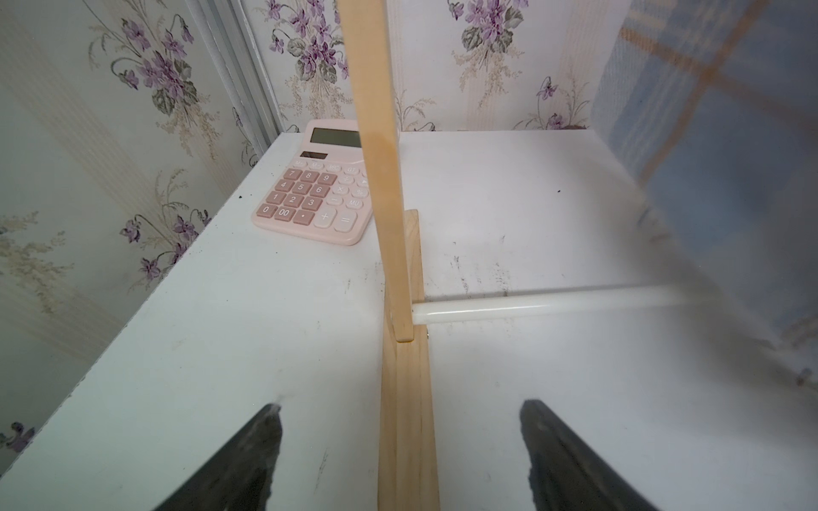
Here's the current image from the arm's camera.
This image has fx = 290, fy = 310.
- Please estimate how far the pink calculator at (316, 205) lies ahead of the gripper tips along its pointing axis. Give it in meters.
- ~0.203 meters
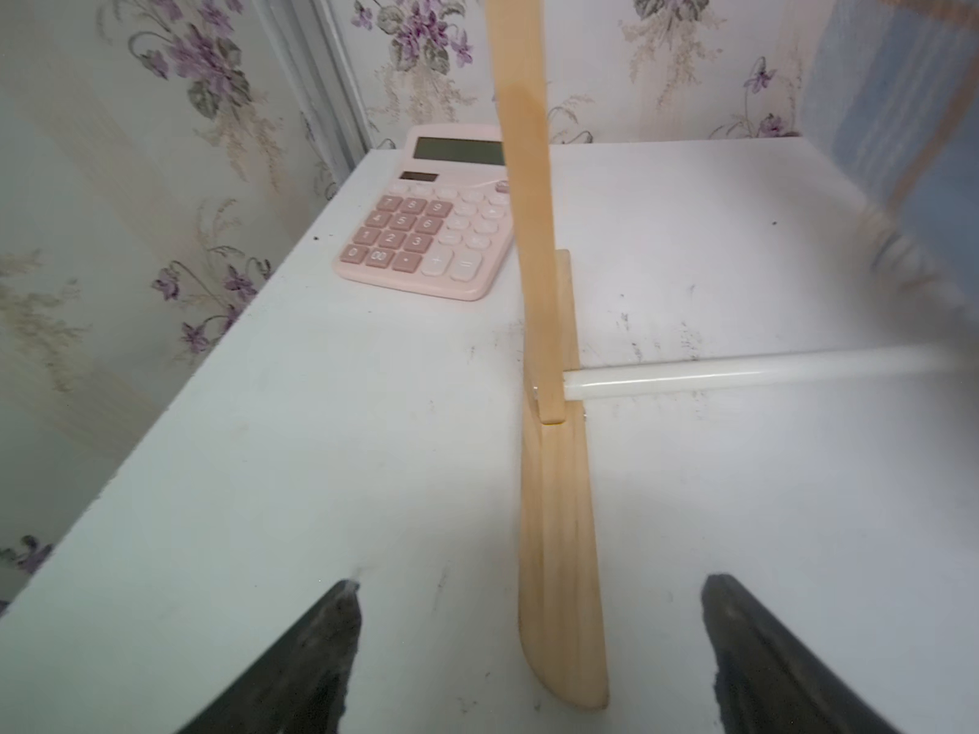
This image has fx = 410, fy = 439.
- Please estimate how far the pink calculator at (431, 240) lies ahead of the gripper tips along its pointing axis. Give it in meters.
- ~0.222 meters
